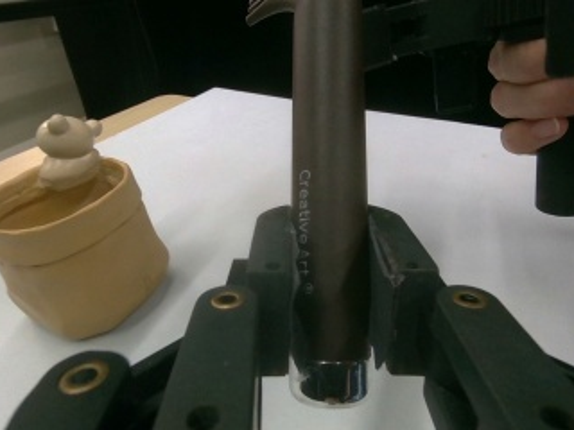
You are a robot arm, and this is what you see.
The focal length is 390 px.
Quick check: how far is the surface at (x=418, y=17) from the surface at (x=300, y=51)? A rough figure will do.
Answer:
107 millimetres.
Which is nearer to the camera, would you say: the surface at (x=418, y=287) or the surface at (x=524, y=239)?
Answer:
The surface at (x=418, y=287).
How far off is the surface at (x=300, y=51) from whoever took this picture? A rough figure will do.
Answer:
84 millimetres.
